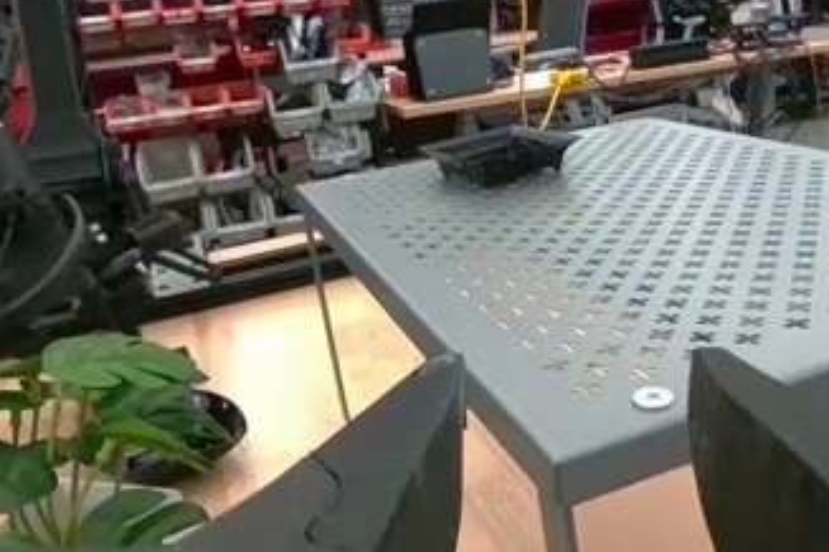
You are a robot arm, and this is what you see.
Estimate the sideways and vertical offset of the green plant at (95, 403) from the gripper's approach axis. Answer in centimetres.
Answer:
left 16, then down 11
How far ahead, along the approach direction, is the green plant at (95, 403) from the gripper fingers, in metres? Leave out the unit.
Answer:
0.17
